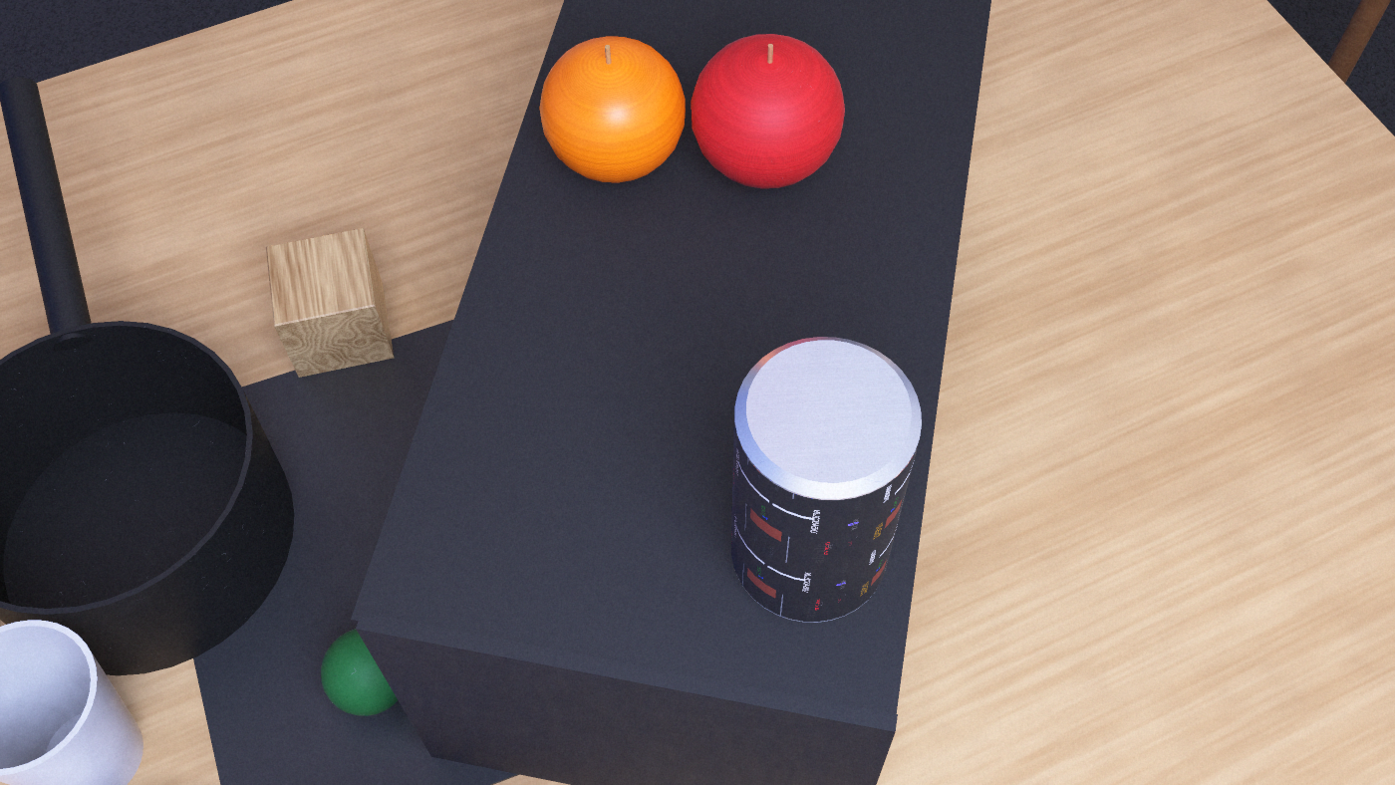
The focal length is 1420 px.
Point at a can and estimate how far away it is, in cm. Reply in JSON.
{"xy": [820, 475], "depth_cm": 48.6}
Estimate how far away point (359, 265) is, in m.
0.84
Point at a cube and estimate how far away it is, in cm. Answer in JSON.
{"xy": [329, 302], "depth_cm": 82.3}
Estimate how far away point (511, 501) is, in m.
0.62
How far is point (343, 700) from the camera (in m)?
0.73
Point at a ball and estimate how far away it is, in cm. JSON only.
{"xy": [355, 677], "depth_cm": 72.4}
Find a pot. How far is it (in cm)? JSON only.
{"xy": [125, 462], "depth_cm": 83.3}
